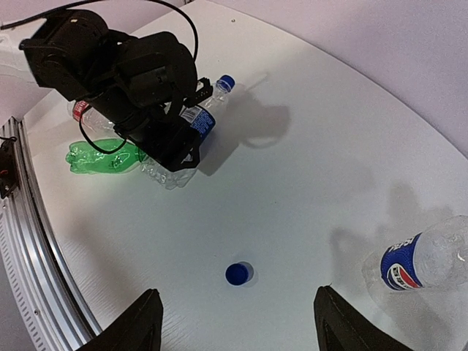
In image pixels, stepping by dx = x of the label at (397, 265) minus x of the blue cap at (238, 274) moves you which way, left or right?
right
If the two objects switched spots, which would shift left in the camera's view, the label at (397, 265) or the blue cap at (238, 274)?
the label
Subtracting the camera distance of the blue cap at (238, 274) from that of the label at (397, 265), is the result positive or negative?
negative
